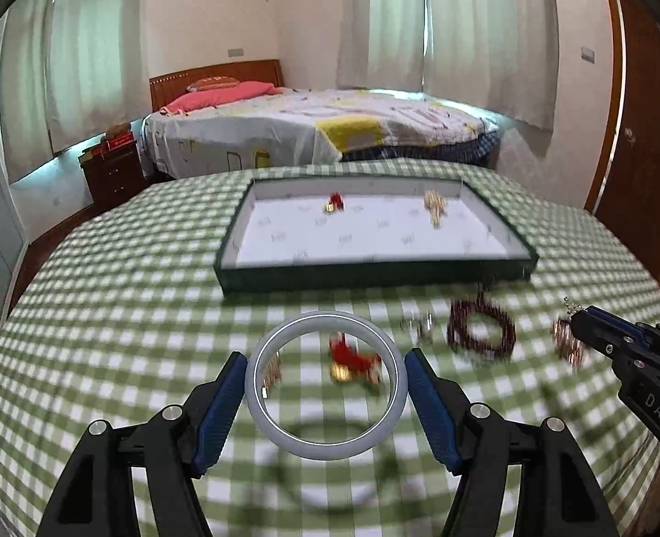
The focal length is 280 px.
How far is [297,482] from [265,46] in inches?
126.58

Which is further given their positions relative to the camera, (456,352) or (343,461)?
(456,352)

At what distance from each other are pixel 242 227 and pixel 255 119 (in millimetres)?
569

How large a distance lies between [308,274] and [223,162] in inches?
34.92

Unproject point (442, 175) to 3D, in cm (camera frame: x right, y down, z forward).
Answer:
(24.2, -20.3, 55.3)

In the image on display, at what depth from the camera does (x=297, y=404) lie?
0.17 metres

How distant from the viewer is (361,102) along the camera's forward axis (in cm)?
114.9

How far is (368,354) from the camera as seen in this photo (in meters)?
0.20

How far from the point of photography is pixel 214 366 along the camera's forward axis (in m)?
0.19

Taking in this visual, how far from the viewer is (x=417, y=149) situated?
2.861ft

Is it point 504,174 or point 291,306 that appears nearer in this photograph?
point 291,306

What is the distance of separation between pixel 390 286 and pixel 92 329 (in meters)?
0.31

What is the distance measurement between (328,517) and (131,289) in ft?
0.94

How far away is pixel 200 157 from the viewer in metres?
1.06

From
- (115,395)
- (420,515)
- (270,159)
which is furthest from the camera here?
(270,159)

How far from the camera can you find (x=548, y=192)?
1.33 metres

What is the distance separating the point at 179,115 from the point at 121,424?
6.272 ft

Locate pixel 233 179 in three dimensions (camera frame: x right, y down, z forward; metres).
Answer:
(-0.179, -0.168, 0.488)

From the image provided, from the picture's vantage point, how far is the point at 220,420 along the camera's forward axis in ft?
0.25

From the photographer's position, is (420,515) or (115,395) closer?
(420,515)

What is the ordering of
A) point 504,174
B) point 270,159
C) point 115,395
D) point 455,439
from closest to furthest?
point 455,439 < point 115,395 < point 270,159 < point 504,174

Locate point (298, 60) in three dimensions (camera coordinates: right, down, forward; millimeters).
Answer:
(-295, -2044, 2189)

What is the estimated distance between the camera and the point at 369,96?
4.837ft
